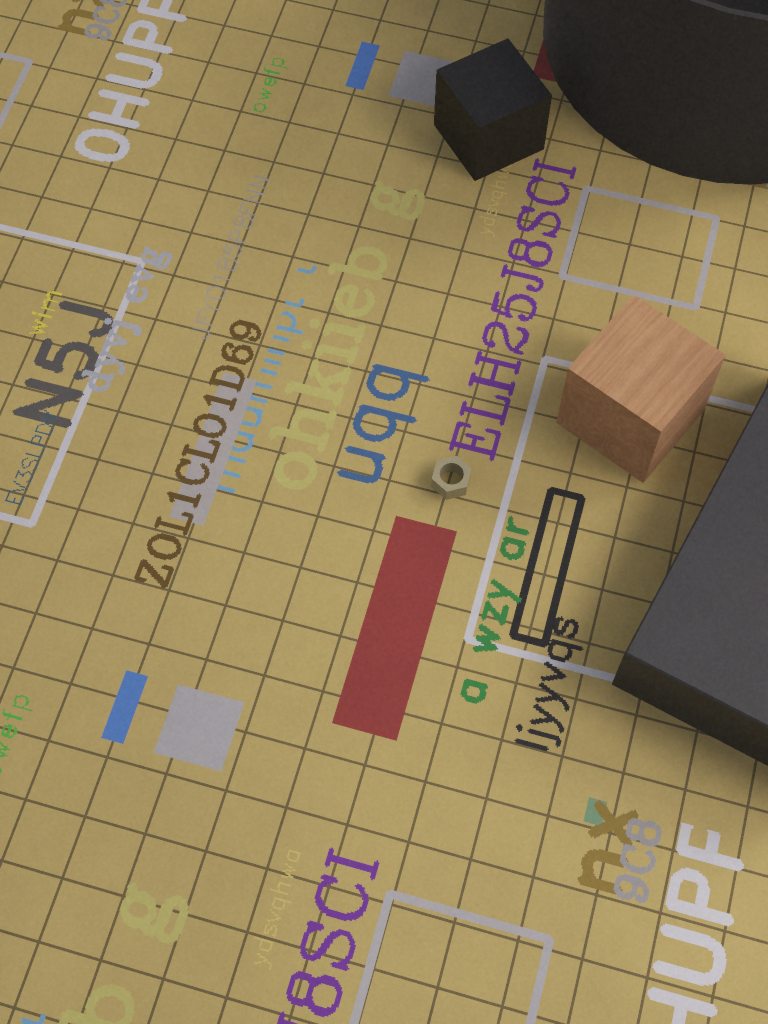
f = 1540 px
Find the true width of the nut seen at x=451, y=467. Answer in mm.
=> about 16 millimeters
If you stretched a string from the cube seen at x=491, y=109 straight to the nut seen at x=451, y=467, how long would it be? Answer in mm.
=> about 177 millimeters
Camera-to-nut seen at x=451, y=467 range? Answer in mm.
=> about 691 millimeters
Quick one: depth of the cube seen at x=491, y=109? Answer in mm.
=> about 732 millimeters
